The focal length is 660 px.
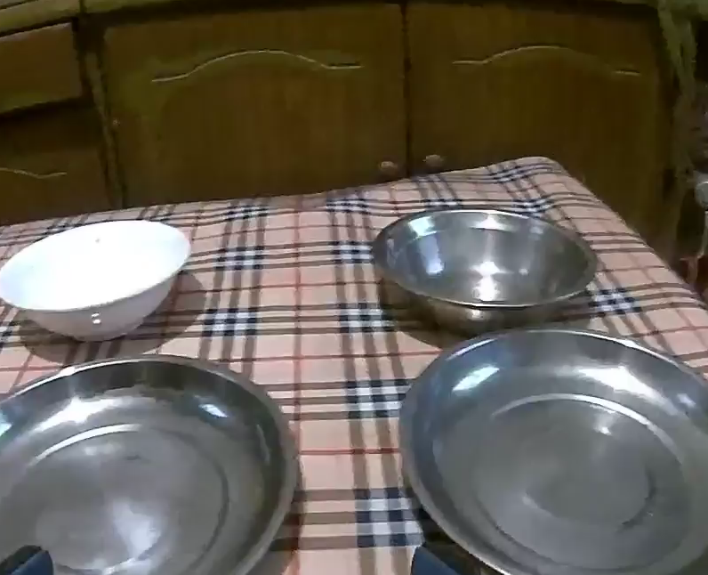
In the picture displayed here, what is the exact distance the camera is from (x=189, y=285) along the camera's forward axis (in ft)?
1.762

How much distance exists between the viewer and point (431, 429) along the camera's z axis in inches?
14.00

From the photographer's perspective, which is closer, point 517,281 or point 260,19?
point 517,281

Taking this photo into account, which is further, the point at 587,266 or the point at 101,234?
the point at 101,234

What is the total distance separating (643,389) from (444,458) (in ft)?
0.481

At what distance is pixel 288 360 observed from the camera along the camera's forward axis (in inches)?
17.58

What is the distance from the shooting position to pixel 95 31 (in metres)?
0.740

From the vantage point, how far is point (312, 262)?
56.7 centimetres

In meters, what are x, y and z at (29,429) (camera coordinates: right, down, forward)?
(-0.194, 0.083, 0.358)

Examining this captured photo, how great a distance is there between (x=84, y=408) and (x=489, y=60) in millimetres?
639

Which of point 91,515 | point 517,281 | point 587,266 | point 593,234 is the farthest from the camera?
point 593,234

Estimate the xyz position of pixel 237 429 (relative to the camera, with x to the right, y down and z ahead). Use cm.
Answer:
(-6.3, 7.7, 35.3)

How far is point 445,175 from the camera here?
2.528ft

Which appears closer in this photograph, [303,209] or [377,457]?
[377,457]

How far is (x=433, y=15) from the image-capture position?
29.85 inches

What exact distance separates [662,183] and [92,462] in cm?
82.1

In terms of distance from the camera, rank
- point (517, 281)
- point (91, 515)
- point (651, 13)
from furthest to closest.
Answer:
point (651, 13) → point (517, 281) → point (91, 515)

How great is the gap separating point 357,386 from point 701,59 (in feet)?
2.891

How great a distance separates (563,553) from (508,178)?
0.528 m

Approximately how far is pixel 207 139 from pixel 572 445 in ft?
2.006

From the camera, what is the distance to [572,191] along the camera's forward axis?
70.8 centimetres

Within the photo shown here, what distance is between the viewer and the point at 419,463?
0.322 metres

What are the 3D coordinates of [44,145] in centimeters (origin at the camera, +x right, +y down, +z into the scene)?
(-40.0, -20.2, 80.3)
